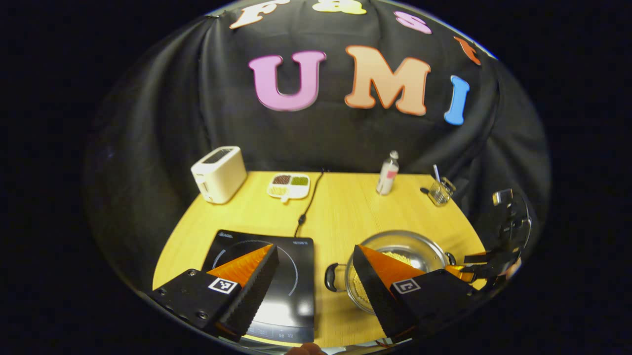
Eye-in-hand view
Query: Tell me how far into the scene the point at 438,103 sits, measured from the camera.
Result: 423 mm
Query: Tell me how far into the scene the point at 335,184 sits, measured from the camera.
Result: 648 mm
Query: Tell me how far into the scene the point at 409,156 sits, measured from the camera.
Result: 621 mm
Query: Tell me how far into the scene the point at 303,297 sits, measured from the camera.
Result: 230 mm
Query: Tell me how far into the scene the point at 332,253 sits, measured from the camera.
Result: 368 mm
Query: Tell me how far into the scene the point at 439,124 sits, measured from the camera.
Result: 481 mm
